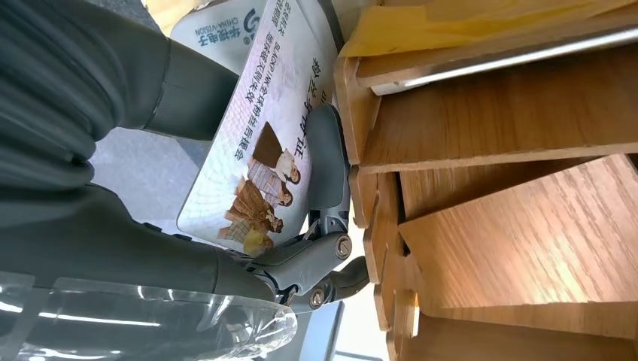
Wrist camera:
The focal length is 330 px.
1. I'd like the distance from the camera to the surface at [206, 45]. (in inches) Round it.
8
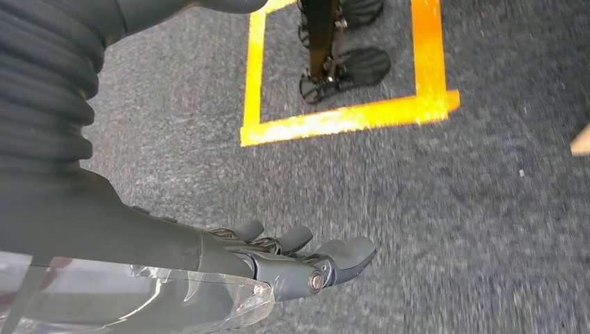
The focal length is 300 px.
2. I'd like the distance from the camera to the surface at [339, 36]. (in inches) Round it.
32
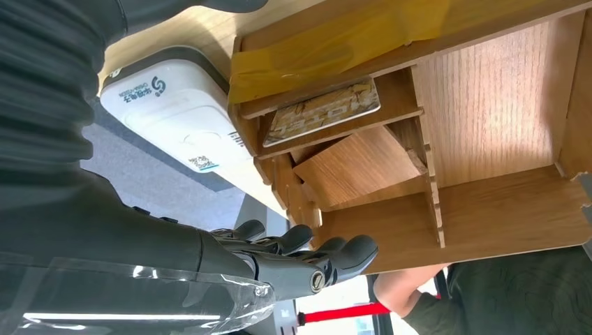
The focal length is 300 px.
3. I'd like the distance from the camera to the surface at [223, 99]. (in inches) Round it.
11
